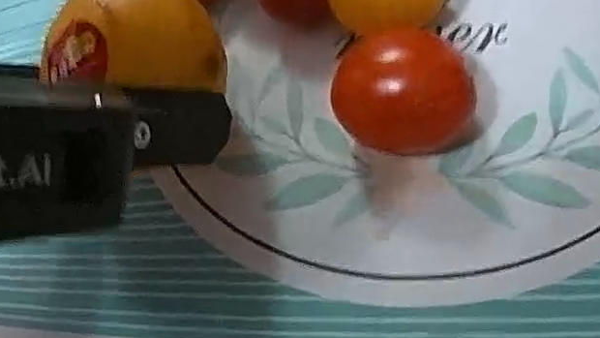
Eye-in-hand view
Tell me the width of the tomato located at (x=405, y=92) in the real world.
a. 2.3 cm
b. 3.7 cm
c. 5.8 cm
d. 1.5 cm
-> b
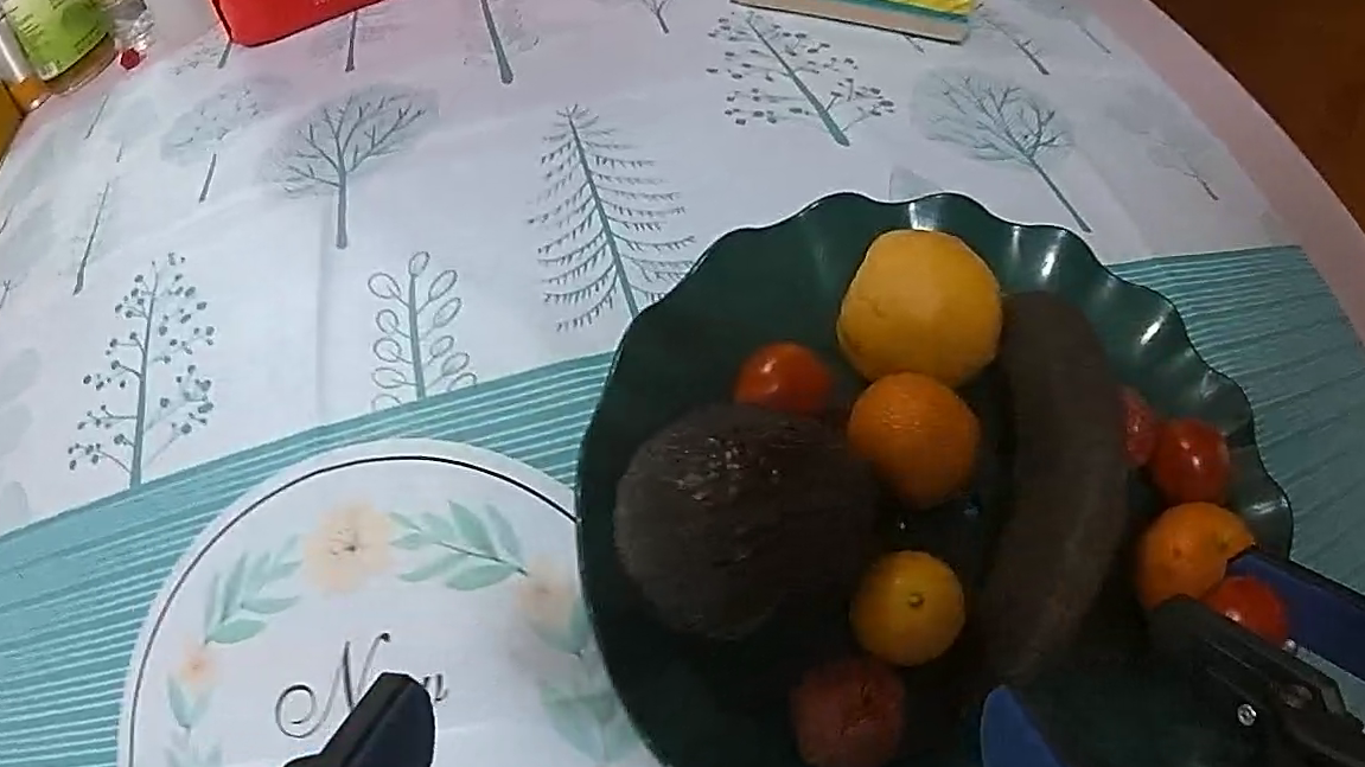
Tell me the width of the dark bumpy avocado located at (x=746, y=509) in the real world.
a. 11.5 cm
b. 6.4 cm
-> b
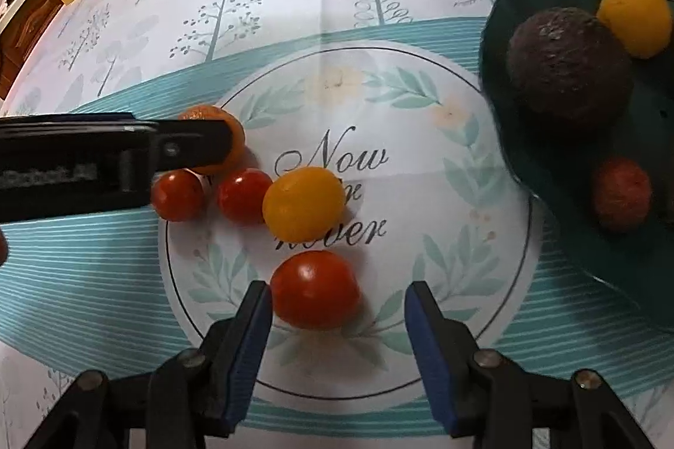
Tell me the width of the yellow fruit located at (x=302, y=204) in the real world.
a. 3.4 cm
b. 6.6 cm
-> a
